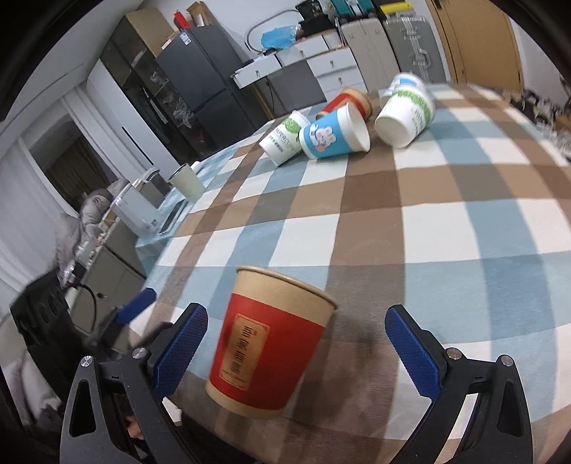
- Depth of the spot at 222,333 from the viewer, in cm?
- roughly 11.7 cm
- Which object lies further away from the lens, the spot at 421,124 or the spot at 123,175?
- the spot at 123,175
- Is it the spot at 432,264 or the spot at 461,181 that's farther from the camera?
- the spot at 461,181
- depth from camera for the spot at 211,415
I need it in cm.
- roughly 13.7 cm
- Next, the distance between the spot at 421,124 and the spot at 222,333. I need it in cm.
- roughly 32.2 cm
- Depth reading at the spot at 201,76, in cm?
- roughly 146.7 cm
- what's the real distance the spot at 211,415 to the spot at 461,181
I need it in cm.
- roughly 33.1 cm
